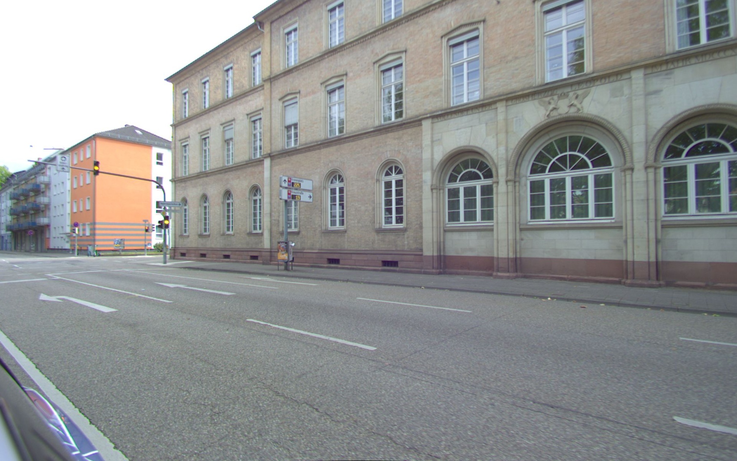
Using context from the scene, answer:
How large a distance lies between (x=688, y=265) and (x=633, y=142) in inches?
134

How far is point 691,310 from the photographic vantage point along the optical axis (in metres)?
7.51

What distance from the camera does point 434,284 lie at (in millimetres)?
11799

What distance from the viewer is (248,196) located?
74.9ft

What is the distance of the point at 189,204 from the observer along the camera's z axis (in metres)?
27.6

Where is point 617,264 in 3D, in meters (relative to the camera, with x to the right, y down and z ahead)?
(7.26, 0.99, 10.91)

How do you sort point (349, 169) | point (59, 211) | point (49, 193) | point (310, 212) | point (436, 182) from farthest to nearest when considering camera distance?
point (49, 193) → point (59, 211) → point (310, 212) → point (349, 169) → point (436, 182)

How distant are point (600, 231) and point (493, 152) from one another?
13.1 feet

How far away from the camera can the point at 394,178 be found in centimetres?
1582

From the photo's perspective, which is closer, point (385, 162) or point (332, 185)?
point (385, 162)

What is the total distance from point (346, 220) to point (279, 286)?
574cm

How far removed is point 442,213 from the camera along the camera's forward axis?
14.4 meters

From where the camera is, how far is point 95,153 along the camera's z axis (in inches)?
1580

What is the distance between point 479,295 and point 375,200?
24.0 feet

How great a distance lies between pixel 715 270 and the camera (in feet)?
31.5

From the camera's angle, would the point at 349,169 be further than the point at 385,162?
Yes

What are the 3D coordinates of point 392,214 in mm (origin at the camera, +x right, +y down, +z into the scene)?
(1249, -597, 15825)

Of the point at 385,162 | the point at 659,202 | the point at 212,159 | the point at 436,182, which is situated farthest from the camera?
the point at 212,159

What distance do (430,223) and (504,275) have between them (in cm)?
328

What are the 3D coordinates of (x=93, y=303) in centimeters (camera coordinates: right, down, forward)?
(-635, 169, 902)

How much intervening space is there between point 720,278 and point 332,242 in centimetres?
1325

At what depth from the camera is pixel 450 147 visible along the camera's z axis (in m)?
14.0

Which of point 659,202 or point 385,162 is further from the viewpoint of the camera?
point 385,162
